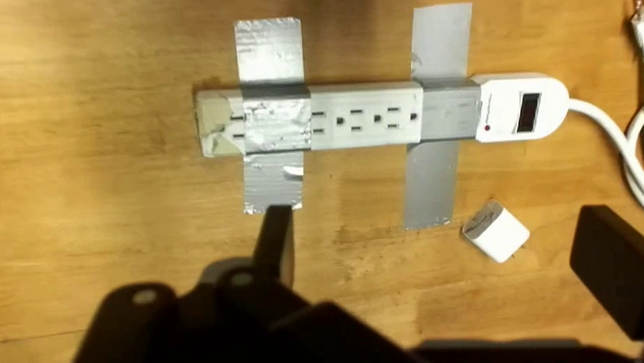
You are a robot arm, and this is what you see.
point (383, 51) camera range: 39.3 centimeters
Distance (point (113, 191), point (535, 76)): 33.8 centimeters
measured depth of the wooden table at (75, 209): 39.4 centimeters
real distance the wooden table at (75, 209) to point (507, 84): 34.1 centimeters
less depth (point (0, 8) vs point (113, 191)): Point (0, 8)
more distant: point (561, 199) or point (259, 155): Point (561, 199)
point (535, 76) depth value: 39.6 centimeters
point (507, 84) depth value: 38.5 centimeters
